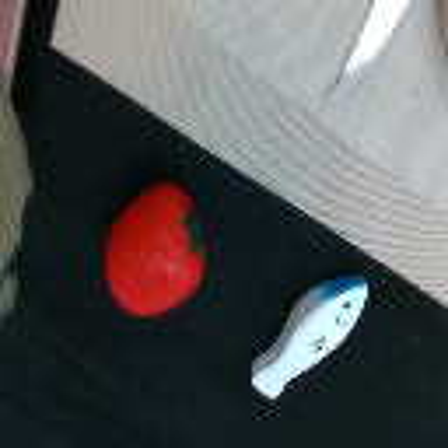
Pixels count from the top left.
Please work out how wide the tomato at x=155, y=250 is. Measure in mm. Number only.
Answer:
61
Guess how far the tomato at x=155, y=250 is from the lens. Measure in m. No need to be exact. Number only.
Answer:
0.25
